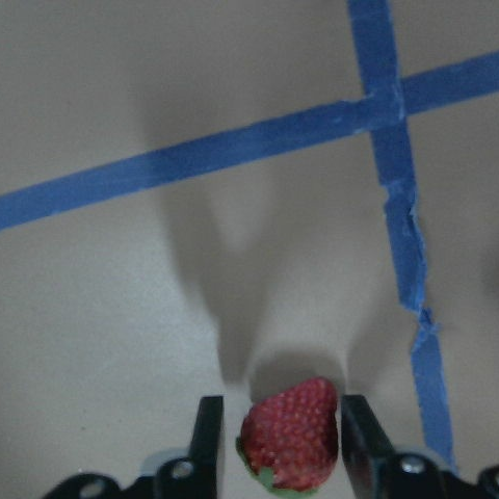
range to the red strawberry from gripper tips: 0.023 m
